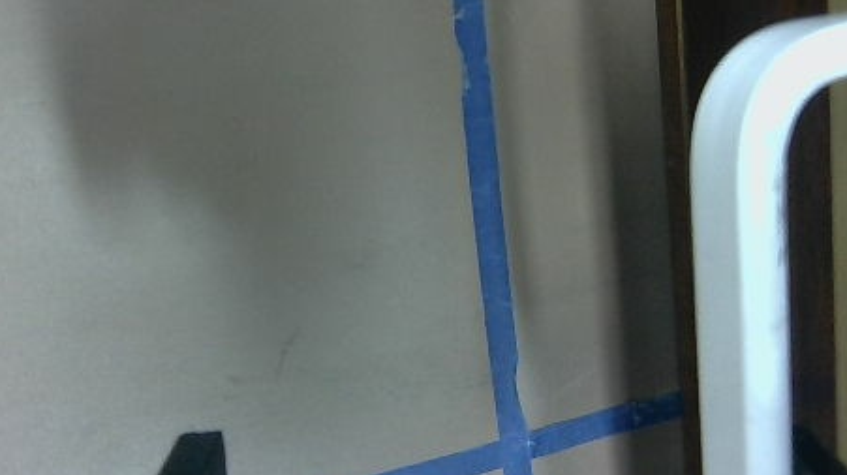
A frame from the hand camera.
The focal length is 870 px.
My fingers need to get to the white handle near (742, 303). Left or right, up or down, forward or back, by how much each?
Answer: 1.5 inches right, then 1.3 inches up, then 0.9 inches back.
